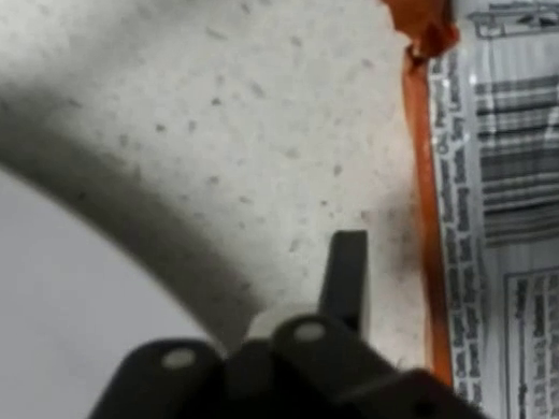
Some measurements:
Tell me how far into the scene point 470,276 sits, measured from the camera.
Answer: 14.8 centimeters
What's the length of the vector from point 343,294 to point 87,332?
Answer: 7.4 centimeters
Please tell me the depth of point 65,170 as seen from the camera.
Answer: 17.4 centimeters
Do you think point 87,332 or point 481,12 is closer to the camera?
Answer: point 481,12
Between point 343,294 and point 214,278, what's closest to the camera?
Answer: point 343,294
Please tell me the depth of point 4,106 as seen from the camera.
Answer: 16.9 centimeters
